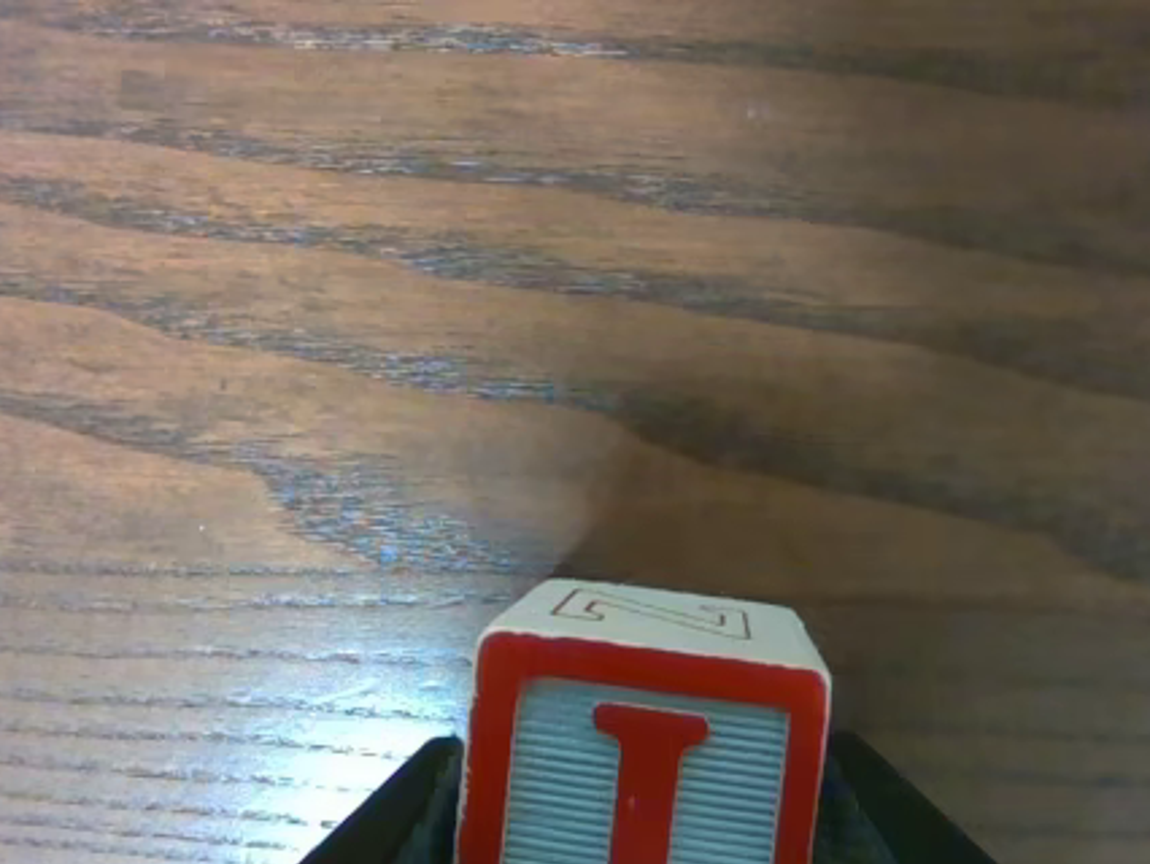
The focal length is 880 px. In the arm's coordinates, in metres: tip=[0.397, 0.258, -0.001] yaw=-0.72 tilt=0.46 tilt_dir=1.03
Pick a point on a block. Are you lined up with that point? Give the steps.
Block: pixel (654, 689)
Spot straight below the gripper: (629, 803)
Offset right in the image ≈ 0.003 m
Offset up in the image ≈ 0.018 m
Image right, in the arm's axes = (cos(yaw), sin(yaw)) = (cos(-0.72), sin(-0.72)) = (0.752, -0.659)
Image up, in the arm's axes = (-sin(yaw), cos(yaw)) = (0.659, 0.752)
Move = offset right × image right + offset up × image up = 0.003 × (0.752, -0.659) + 0.018 × (0.659, 0.752) = (0.014, 0.012) m
Goal = tip + move = (0.397, 0.258) + (0.014, 0.012) = (0.411, 0.270) m
Distance to move = √(0.014² + 0.012²) = 0.018 m
Lined up (within 0.02 m)? 0.018 < 0.02, so yes
